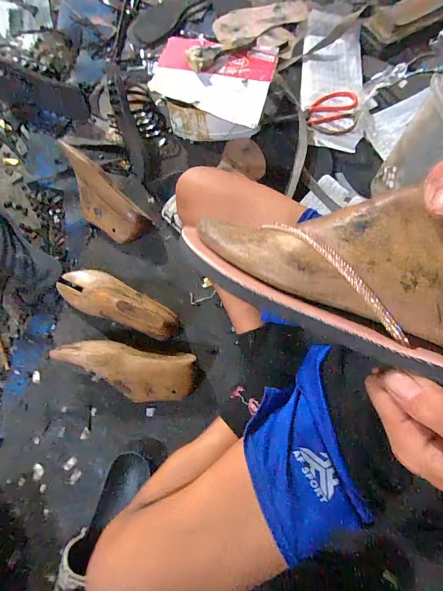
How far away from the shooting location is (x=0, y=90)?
63.4 centimetres

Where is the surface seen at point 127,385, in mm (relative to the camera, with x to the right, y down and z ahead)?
(-152, 146, 490)

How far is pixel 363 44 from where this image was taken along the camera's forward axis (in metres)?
0.69

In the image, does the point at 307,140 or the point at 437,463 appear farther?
the point at 307,140

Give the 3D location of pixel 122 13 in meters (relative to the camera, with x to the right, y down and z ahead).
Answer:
(-0.232, -0.660, 0.707)

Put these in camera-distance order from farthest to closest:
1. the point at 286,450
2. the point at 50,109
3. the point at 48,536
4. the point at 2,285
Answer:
the point at 50,109 → the point at 2,285 → the point at 48,536 → the point at 286,450

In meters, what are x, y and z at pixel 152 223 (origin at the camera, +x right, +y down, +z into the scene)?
(-0.132, -0.138, 0.578)

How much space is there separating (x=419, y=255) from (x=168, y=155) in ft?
1.91

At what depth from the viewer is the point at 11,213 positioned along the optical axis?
60.0cm

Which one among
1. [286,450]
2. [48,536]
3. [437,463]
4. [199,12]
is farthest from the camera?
[199,12]

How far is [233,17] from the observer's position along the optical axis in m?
0.73

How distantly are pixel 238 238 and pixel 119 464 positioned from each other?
458 mm

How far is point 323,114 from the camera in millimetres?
635

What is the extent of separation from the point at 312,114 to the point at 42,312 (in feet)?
2.20

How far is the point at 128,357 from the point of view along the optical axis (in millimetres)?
481

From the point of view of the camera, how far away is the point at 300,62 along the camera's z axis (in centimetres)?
70.0

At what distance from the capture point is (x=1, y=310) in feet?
1.84

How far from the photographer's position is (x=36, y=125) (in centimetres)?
63.0

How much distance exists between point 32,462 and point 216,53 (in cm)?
79.7

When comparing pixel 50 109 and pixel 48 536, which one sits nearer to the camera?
pixel 48 536

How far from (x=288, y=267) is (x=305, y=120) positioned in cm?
58.0

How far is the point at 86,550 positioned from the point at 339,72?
101.4 cm

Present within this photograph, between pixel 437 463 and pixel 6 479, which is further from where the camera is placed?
pixel 6 479
